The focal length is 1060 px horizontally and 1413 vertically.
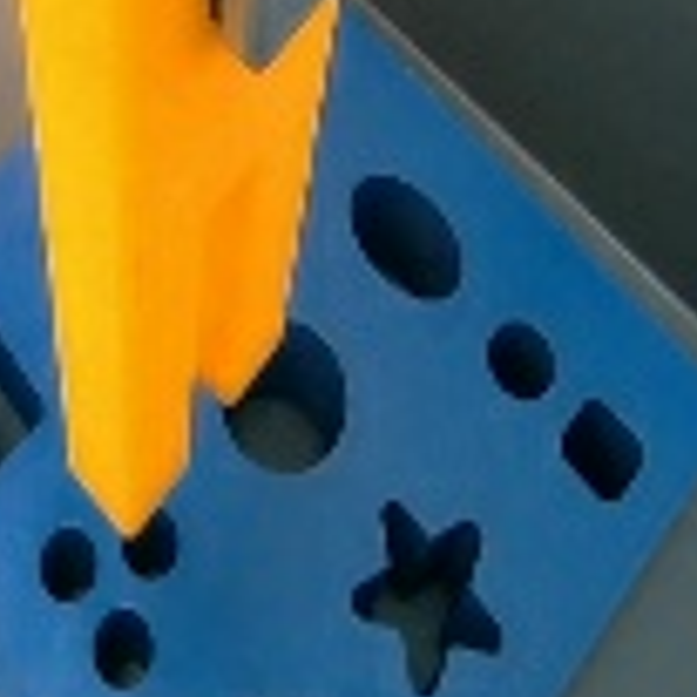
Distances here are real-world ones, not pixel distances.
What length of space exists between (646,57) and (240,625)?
22.7cm

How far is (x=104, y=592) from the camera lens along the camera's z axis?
331 millimetres

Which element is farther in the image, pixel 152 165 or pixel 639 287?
pixel 639 287

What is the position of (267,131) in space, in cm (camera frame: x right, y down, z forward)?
(-1.4, -2.8, 18.3)

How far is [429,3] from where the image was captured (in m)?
0.471

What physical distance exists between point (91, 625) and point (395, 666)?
9.2 cm

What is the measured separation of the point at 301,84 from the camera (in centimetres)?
18.1

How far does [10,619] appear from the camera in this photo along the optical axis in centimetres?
32.3

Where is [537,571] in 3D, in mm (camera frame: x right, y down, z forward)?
(57, 51, 355)

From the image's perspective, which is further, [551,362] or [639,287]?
[639,287]

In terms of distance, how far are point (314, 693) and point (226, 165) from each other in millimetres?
184

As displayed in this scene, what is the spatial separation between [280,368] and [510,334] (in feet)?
0.267

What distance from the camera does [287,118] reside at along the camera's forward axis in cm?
18.6

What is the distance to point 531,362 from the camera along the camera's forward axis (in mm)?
394

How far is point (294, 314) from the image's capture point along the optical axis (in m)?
0.374

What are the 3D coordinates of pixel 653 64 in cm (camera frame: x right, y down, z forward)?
(11.5, -8.2, 42.3)

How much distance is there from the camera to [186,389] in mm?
219

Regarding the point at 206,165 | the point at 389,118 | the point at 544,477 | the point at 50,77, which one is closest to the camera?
the point at 50,77

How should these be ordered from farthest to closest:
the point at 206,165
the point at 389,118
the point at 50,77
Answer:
the point at 389,118 > the point at 206,165 > the point at 50,77

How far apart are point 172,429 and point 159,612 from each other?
11.6 cm

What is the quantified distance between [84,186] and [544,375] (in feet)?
0.849

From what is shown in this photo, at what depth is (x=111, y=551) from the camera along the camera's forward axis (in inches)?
13.21
